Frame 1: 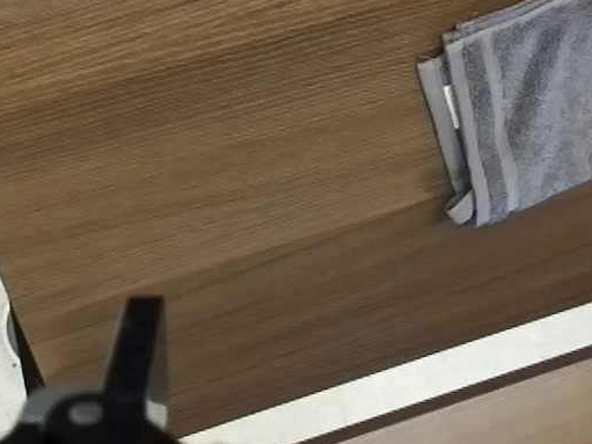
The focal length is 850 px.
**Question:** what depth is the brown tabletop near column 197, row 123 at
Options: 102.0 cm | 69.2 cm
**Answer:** 69.2 cm

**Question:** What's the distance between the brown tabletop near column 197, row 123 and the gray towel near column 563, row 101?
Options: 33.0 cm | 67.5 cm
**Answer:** 33.0 cm

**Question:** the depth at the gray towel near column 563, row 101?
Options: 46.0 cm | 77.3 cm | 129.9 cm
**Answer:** 77.3 cm

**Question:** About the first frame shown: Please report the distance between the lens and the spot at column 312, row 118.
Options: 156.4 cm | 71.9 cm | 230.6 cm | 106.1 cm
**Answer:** 71.9 cm

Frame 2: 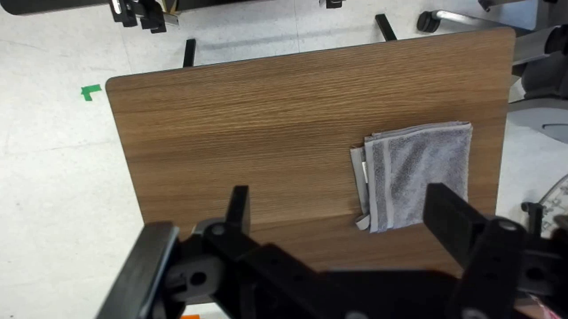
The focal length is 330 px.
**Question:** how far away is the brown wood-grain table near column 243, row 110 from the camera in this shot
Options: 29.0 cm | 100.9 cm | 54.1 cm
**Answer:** 54.1 cm

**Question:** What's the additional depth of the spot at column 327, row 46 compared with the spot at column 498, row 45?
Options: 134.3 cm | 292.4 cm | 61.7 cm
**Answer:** 61.7 cm

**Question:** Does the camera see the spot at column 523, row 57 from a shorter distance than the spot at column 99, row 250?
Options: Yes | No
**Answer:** Yes

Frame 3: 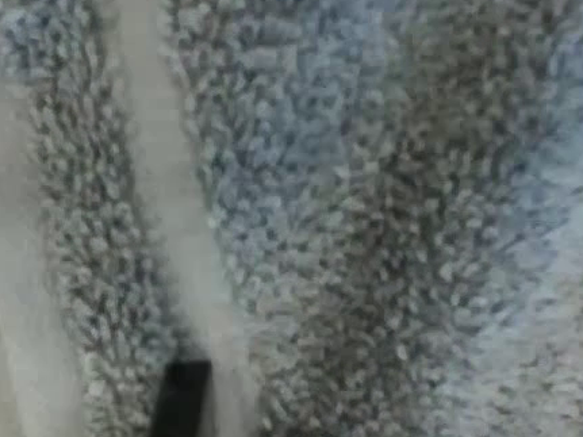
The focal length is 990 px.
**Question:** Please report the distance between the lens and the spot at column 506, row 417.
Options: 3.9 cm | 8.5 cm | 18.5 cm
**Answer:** 18.5 cm

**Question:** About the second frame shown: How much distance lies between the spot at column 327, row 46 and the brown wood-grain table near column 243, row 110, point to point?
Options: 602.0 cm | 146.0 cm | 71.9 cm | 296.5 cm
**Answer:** 71.9 cm

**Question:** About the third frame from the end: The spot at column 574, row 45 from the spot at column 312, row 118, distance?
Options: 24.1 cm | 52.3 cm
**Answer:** 24.1 cm

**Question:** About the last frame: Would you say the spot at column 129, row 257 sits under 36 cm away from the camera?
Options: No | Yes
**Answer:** Yes

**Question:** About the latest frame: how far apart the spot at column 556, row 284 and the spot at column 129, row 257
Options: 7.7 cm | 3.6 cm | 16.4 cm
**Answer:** 7.7 cm

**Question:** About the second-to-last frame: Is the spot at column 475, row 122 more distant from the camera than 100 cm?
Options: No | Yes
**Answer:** No

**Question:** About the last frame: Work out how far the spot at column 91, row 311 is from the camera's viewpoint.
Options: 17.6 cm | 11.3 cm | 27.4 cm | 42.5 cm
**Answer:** 17.6 cm

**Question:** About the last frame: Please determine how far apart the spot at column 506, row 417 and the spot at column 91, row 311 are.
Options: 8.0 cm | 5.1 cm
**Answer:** 8.0 cm

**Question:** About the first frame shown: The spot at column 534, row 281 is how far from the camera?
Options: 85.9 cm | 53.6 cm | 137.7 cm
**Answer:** 85.9 cm

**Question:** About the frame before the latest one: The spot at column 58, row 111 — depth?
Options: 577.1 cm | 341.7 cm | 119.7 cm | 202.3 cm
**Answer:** 119.7 cm

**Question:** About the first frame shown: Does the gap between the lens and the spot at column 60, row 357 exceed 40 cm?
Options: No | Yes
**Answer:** Yes

